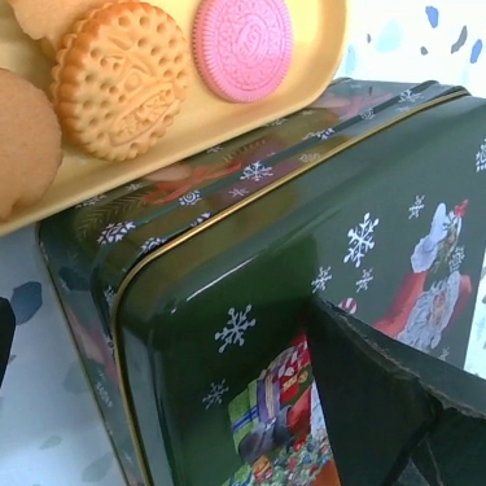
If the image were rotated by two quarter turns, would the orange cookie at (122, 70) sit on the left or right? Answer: right
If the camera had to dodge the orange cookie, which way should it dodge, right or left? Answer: right
